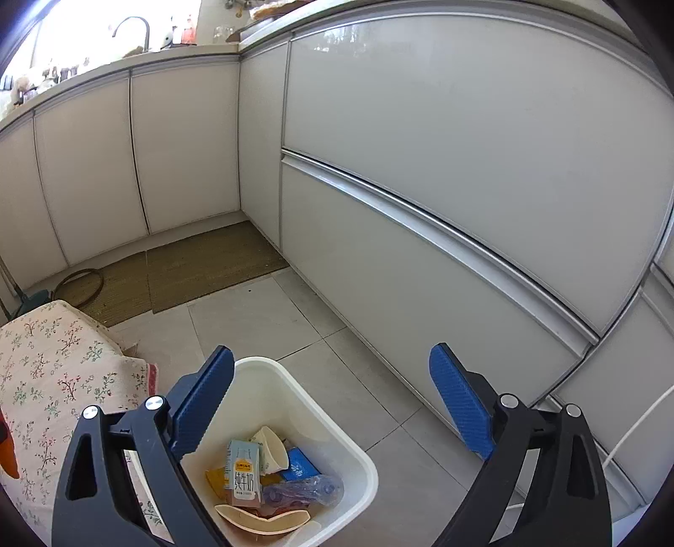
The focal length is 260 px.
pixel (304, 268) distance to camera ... 69.4 cm
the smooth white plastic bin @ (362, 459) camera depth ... 21.3 cm
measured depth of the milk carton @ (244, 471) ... 31.0 cm
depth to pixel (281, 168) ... 62.9 cm
